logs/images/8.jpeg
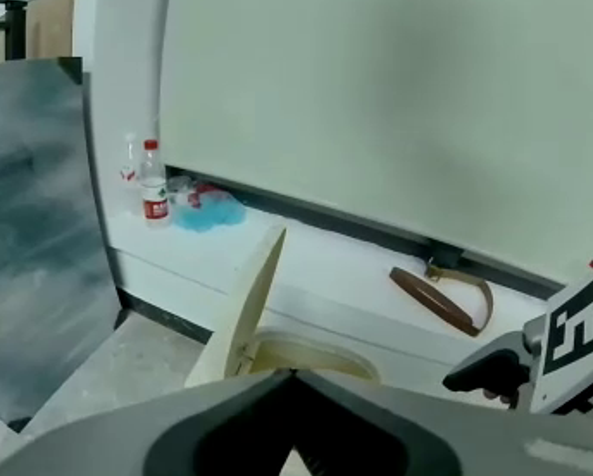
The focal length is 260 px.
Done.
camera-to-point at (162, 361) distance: 27.2 inches
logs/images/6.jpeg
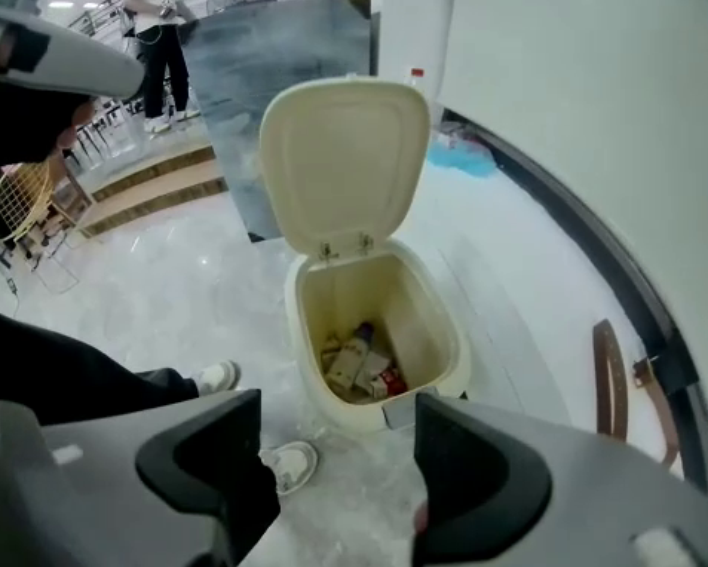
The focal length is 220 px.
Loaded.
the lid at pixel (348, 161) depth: 9.4 inches
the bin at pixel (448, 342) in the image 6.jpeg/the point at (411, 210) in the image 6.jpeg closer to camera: the bin at pixel (448, 342) in the image 6.jpeg
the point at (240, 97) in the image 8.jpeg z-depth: 23.4 inches
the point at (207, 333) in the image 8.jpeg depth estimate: 29.6 inches
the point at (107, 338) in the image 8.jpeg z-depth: 27.4 inches
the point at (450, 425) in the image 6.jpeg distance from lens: 2.5 inches
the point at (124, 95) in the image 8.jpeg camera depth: 20.9 inches
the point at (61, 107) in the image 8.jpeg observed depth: 15.3 inches
